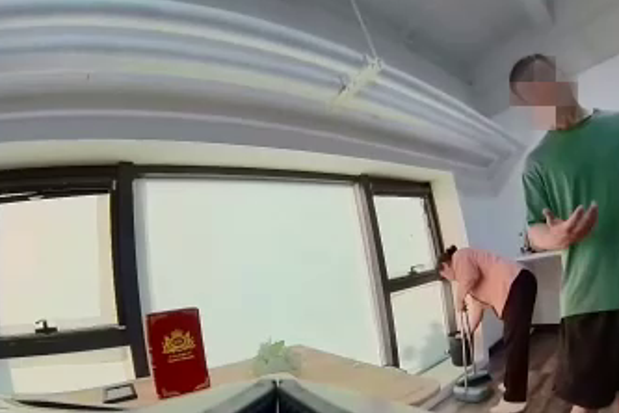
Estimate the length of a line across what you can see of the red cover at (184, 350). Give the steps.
Actual size ≈ 17.3 cm
Opposite edges: (150, 356), (204, 348)
Apparent size = √((204 − 150)² + (356 − 348)²) = 55 px
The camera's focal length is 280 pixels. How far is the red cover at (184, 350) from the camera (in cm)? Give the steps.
Distance = focal length × actual size ÷ apparent size = 280 × 17.3 ÷ 55 = 88.1 cm
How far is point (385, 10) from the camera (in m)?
2.053
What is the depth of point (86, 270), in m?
1.279
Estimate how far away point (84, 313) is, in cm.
123.9
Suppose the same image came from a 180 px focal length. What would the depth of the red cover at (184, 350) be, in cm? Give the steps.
Distance = focal length × actual size ÷ apparent size = 180 × 17.3 ÷ 55 = 56.6 cm
